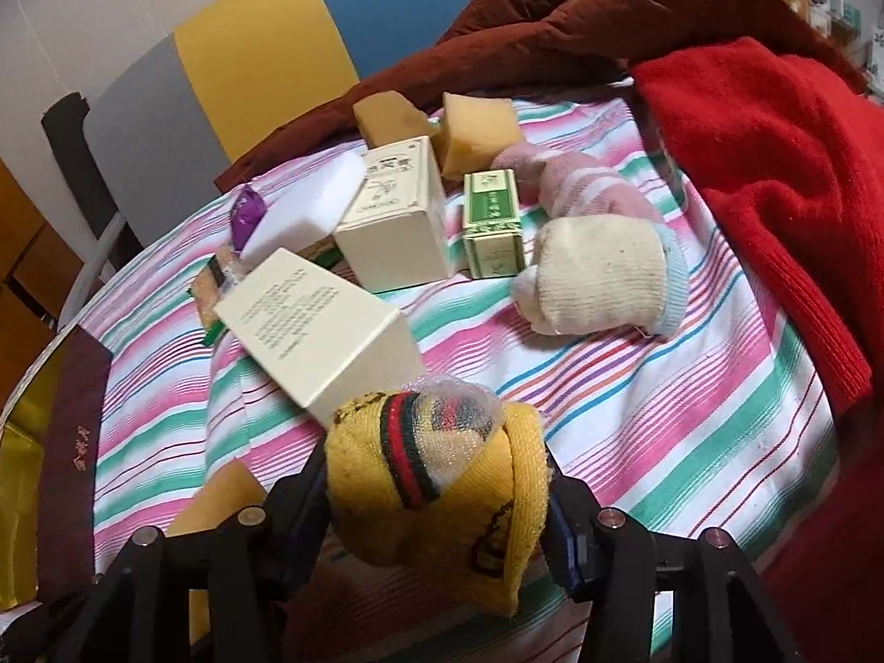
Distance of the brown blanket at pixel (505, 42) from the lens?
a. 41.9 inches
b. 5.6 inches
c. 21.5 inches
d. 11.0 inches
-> d
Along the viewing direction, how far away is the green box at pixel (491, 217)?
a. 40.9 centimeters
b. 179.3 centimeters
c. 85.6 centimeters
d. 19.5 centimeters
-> d
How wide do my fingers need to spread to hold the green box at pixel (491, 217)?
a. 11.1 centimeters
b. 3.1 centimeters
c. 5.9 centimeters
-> b
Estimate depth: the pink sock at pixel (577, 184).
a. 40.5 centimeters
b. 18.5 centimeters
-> b
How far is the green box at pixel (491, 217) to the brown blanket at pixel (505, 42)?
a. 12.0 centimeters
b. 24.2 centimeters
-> b
